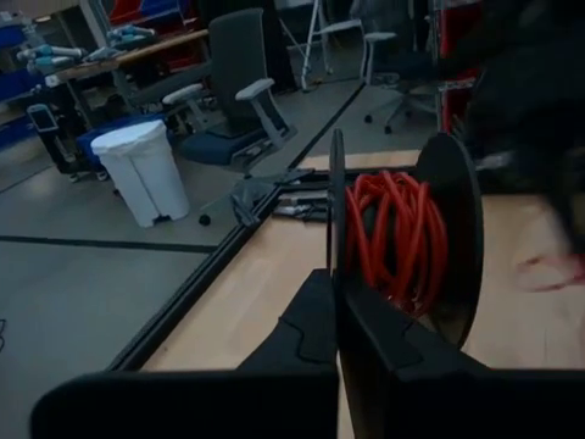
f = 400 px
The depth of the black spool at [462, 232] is 0.12 metres.
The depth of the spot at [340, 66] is 5.00 metres.
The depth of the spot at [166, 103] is 2.29 metres.
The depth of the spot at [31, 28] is 4.45 metres.
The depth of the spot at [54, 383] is 1.60 metres.
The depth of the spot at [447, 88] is 1.79 metres.
